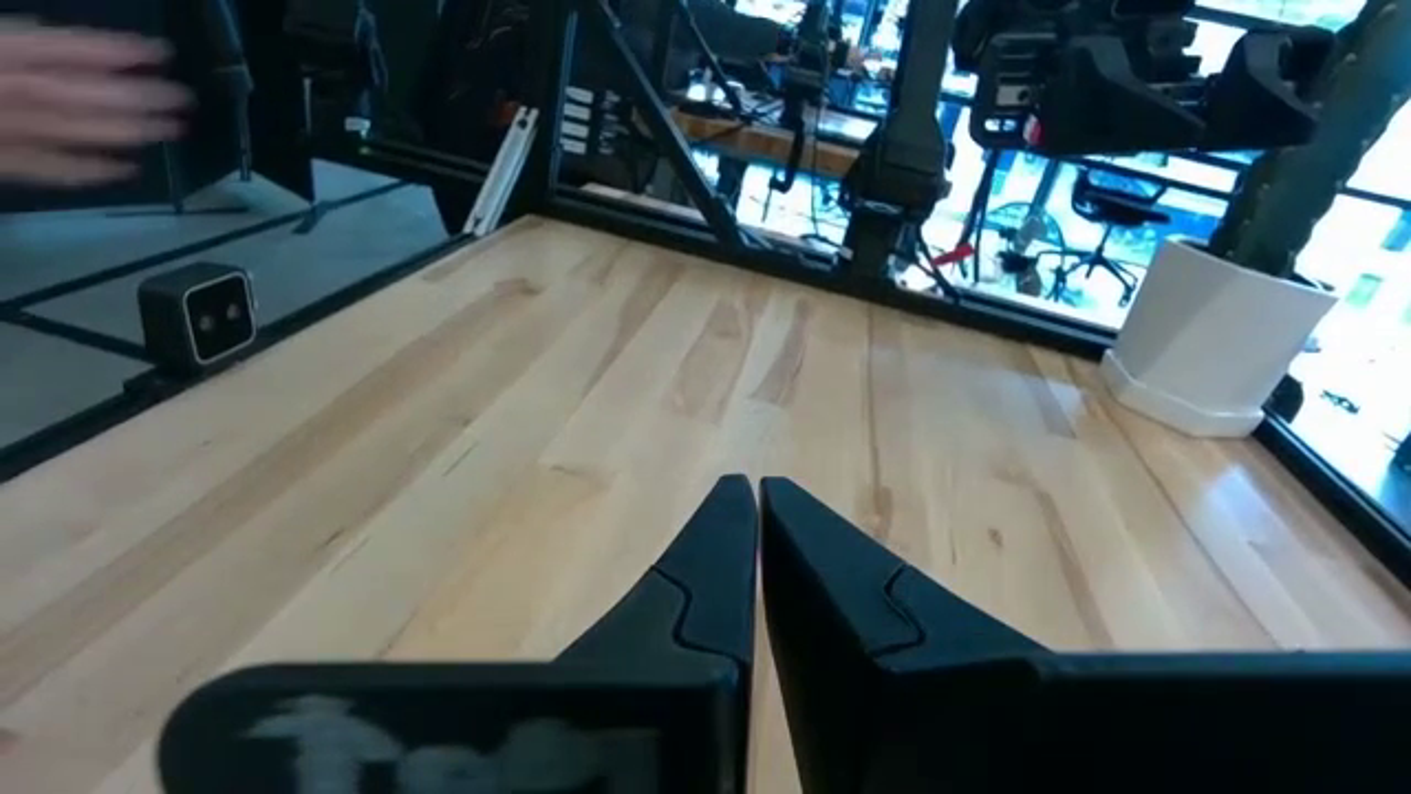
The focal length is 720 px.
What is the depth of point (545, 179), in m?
0.755
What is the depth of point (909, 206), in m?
0.702
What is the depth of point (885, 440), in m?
0.489
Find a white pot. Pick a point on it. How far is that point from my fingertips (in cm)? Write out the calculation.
Where the fingertips would meet: pixel (771, 515), depth ≈ 10.9 cm
White pot: pixel (1222, 320), depth ≈ 56.6 cm
Ahead = object depth - fingertip depth = 56.6 - 10.9 = 45.7 cm
Right of the fingertips ≈ 40.4 cm
Down from the fingertips ≈ -7.5 cm
Total distance = sqrt(ahead^2 + right^2 + down^2) = sqrt(45.7^2 + 40.4^2 + (-7.5)^2) = 61.5 cm
